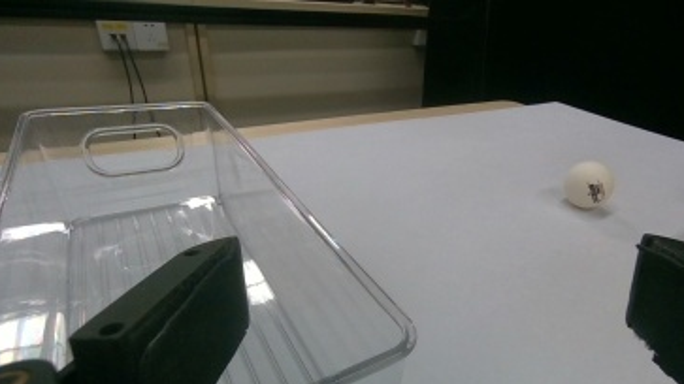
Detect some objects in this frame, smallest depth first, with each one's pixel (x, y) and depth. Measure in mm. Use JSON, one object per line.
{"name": "white ping pong ball", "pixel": [586, 185], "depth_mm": 332}
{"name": "white power outlet", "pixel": [136, 36], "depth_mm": 1197}

